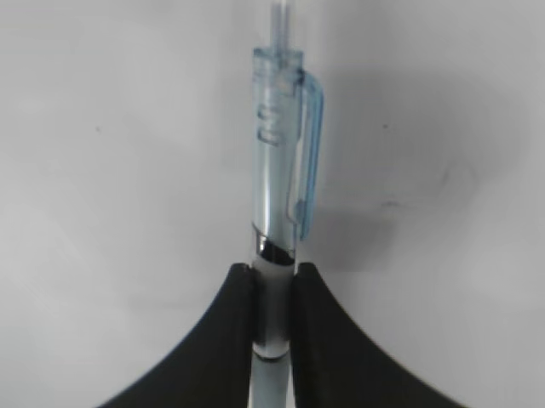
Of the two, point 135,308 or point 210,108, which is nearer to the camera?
point 210,108

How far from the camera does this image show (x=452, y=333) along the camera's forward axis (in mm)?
140

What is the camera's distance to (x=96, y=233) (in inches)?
5.26

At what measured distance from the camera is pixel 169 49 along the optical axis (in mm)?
105

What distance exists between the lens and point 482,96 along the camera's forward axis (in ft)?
0.343

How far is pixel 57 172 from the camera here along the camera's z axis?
0.409ft

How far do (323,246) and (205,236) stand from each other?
3.7 cm

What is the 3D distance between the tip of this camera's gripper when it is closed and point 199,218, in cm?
2.8

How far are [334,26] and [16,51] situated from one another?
8.1 centimetres

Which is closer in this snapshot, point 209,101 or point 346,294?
point 209,101

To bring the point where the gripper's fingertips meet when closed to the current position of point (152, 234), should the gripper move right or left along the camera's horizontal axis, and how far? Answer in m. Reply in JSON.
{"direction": "left", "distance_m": 0.037}

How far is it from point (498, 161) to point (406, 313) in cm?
5.7

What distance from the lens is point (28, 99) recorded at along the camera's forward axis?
0.115 meters

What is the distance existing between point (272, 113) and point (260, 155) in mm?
12

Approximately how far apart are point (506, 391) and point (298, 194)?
109mm

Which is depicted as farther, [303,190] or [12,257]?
[12,257]

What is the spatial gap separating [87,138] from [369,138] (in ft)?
0.258

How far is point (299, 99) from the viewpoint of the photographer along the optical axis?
0.100 metres

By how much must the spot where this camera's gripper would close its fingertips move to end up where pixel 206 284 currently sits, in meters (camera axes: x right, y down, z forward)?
(-0.021, 0.007, 0.018)

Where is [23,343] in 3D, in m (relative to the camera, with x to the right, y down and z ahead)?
(-0.096, 0.060, 0.161)

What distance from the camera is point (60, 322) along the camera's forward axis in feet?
0.504

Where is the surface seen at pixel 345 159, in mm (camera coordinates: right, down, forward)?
(20, -8, 115)

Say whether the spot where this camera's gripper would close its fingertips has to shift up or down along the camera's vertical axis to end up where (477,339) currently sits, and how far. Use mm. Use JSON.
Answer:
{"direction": "down", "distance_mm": 25}

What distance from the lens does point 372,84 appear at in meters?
0.105

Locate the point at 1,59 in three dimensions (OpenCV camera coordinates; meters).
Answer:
(-0.072, -0.034, 0.110)
